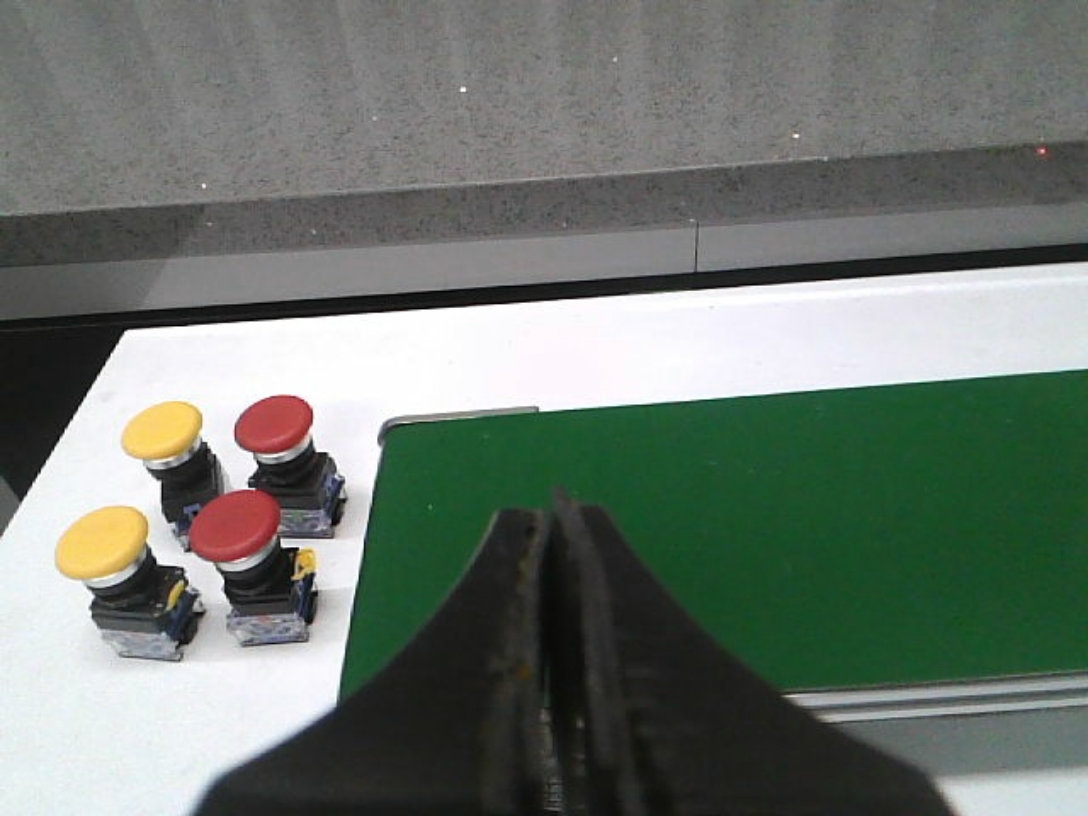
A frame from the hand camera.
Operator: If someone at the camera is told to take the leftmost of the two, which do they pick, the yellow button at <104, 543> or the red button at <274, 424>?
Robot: the yellow button
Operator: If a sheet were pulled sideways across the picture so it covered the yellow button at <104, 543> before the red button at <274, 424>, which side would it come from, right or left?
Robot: left
